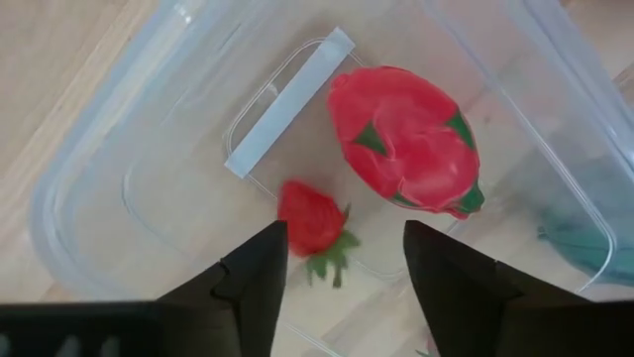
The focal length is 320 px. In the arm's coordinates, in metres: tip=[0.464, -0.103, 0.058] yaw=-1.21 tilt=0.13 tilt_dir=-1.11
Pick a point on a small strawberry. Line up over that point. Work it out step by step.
Small strawberry: at (310, 220)
Going straight down, the gripper lands at: (325, 182)
Error right in the picture ~ -0.009 m
Error up in the picture ~ -0.013 m
Picture right, in the arm's axes = (cos(yaw), sin(yaw)) = (cos(-1.21), sin(-1.21)) = (0.353, -0.936)
Picture up, in the arm's axes = (-sin(yaw), cos(yaw)) = (0.936, 0.353)
Move = error right * picture right + error up * picture up = -0.009 * (0.353, -0.936) + (-0.013) * (0.936, 0.353) = (-0.015, 0.004) m
New position = tip + move = (0.464, -0.103) + (-0.015, 0.004) = (0.449, -0.099) m
Length of the move = sqrt((-0.015)**2 + 0.004**2) = 0.016 m
Lined up before the move (within 0.02 m)? 0.016 < 0.02, so yes
